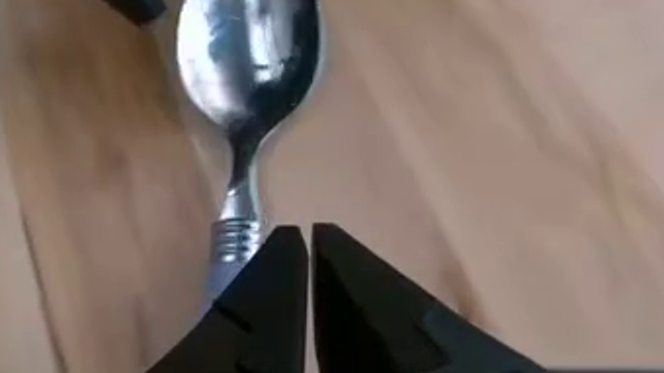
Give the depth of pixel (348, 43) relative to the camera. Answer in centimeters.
15.6
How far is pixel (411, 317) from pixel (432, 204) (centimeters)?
7.1
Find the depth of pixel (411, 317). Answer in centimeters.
7.3
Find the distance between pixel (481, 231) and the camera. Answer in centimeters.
14.0
